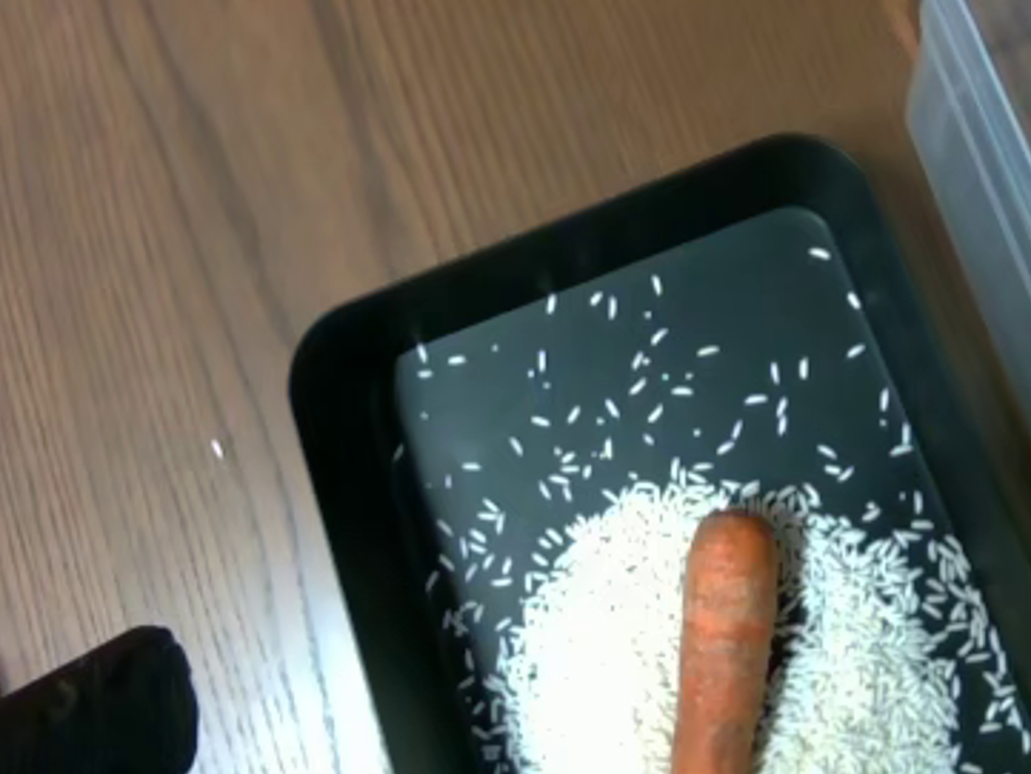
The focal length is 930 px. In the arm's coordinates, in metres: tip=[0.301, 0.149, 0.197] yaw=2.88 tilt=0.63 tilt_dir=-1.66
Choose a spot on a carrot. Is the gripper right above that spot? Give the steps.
Carrot: at (732, 575)
Spot straight below the gripper: (693, 564)
Offset right in the image ~ 0.011 m
Offset up in the image ~ -0.002 m
Image right, in the arm's axes = (cos(yaw), sin(yaw)) = (cos(2.88), sin(2.88)) = (-0.966, 0.259)
Image up, in the arm's axes = (-sin(yaw), cos(yaw)) = (-0.259, -0.966)
Move = offset right * image right + offset up * image up = 0.011 * (-0.966, 0.259) + (-0.002) * (-0.259, -0.966) = (-0.010, 0.005) m
Goal = tip + move = (0.301, 0.149) + (-0.010, 0.005) = (0.291, 0.154) m
Distance to move = sqrt((-0.010)**2 + 0.005**2) = 0.011 m
Lined up (within 0.02 m)? 0.011 < 0.02, so yes
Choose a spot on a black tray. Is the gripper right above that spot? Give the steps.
Black tray: at (718, 229)
Spot straight below the gripper: (693, 564)
Offset right in the image ~ 0.008 m
Offset up in the image ~ 0.108 m
Image right, in the arm's axes = (cos(yaw), sin(yaw)) = (cos(2.88), sin(2.88)) = (-0.966, 0.259)
Image up, in the arm's axes = (-sin(yaw), cos(yaw)) = (-0.259, -0.966)
Move = offset right * image right + offset up * image up = 0.008 * (-0.966, 0.259) + 0.108 * (-0.259, -0.966) = (-0.036, -0.102) m
Goal = tip + move = (0.301, 0.149) + (-0.036, -0.102) = (0.265, 0.047) m
Distance to move = sqrt((-0.036)**2 + (-0.102)**2) = 0.108 m
Lined up (within 0.02 m)? 0.108 >= 0.02, so no
